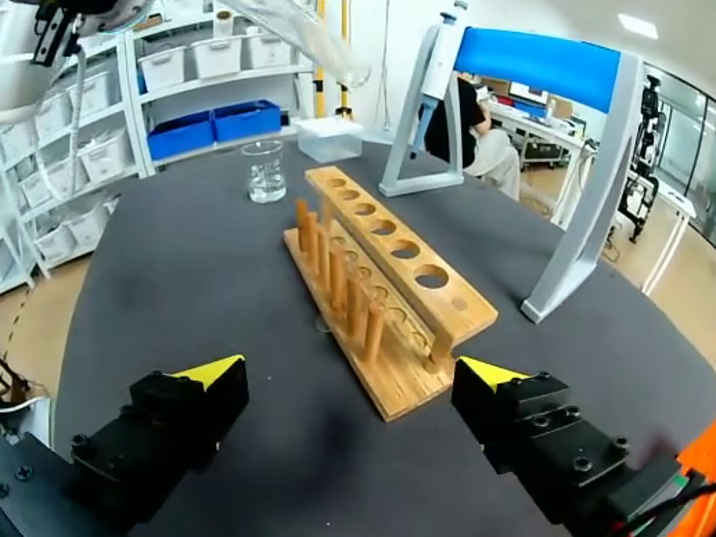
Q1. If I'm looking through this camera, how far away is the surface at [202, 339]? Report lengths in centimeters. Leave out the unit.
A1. 23

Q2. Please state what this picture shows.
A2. The picture shows a wooden test tube rack on a dark tabletop in front of a robotic gripper, with a glass beaker nearby and shelves of bins in the background.

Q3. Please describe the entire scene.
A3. A wooden rack with holes and upright pegs stands on a dark table, with the black and yellow jaws of a gripper in the foreground. A glass beaker, a clear plastic container and a grey and blue frame are also on the table. Behind it are white shelves holding white and blue bins, a person in a dark top, and a desk with equipment in a bright room.

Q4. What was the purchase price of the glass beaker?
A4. The photo cannot show that.

